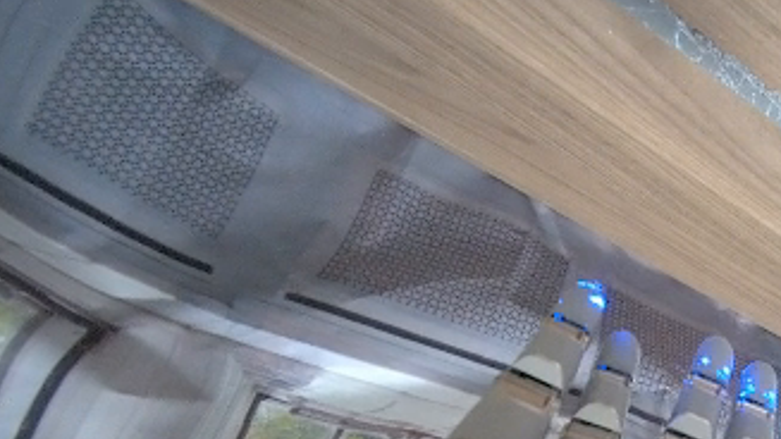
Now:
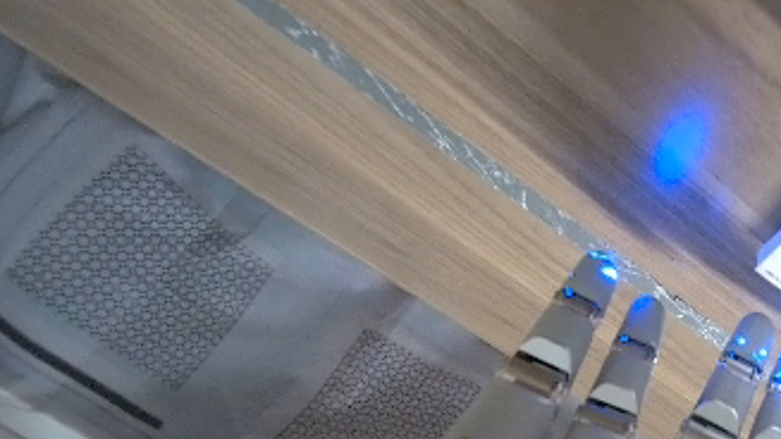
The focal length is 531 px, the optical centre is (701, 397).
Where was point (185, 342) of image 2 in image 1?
[212, 192]
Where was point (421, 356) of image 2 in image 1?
[436, 194]
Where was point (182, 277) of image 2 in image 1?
[193, 129]
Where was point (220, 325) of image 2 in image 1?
[241, 175]
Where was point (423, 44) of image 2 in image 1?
out of view
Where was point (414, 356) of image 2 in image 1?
[429, 194]
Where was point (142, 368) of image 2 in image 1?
[179, 219]
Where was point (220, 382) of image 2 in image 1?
[255, 229]
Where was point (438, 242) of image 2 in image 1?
[451, 37]
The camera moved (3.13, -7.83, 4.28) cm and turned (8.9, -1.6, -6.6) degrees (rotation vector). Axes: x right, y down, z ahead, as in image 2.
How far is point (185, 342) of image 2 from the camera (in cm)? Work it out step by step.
In image 1: (212, 192)
Lens distortion: small, but non-square pixels can throw off triangulation
Estimated depth ~ 36.8 cm
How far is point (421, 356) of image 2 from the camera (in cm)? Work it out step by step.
In image 1: (436, 194)
Lens distortion: small, but non-square pixels can throw off triangulation
Estimated depth ~ 42.3 cm
